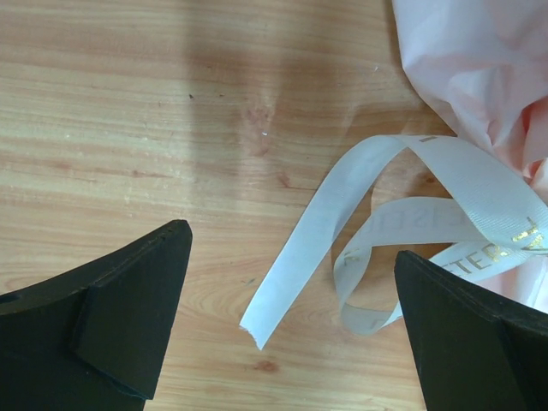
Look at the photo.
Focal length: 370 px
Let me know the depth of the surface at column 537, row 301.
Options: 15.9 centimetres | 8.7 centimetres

15.9 centimetres

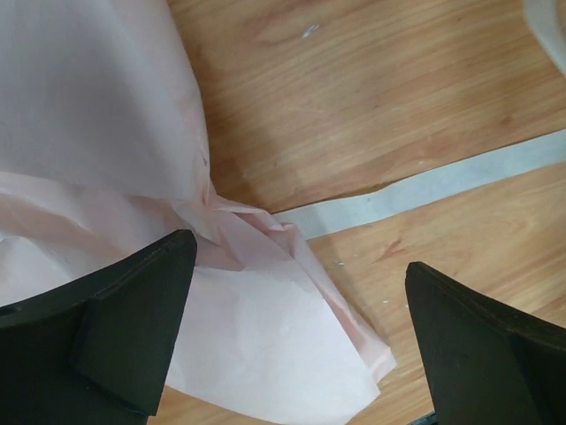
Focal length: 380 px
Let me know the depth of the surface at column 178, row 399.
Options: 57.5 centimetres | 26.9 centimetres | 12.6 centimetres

26.9 centimetres

